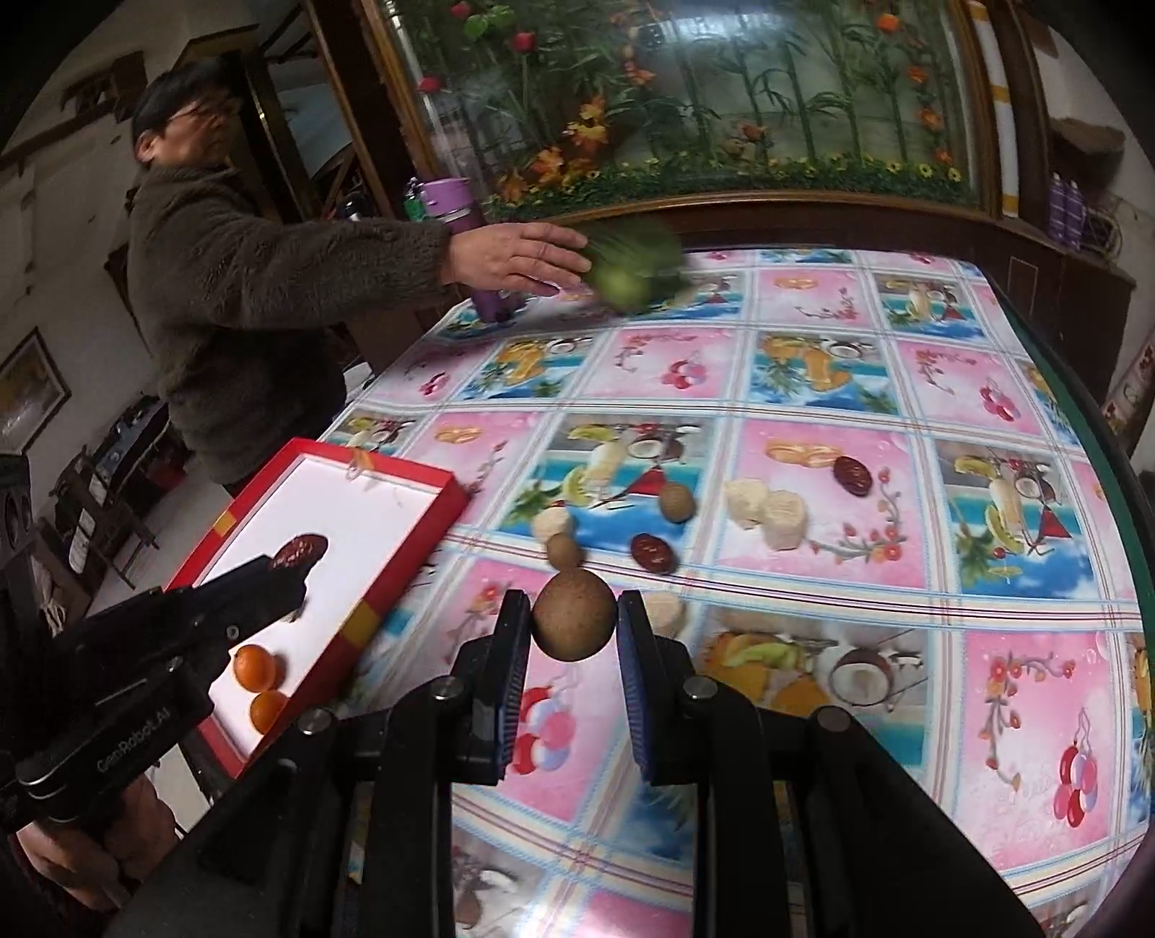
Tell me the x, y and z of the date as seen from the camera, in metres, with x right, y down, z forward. -0.104, 0.024, 0.146
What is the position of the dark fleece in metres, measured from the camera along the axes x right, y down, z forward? -0.365, -0.202, 0.352
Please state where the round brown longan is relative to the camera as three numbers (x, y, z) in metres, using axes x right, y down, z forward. 0.001, 0.034, 0.107
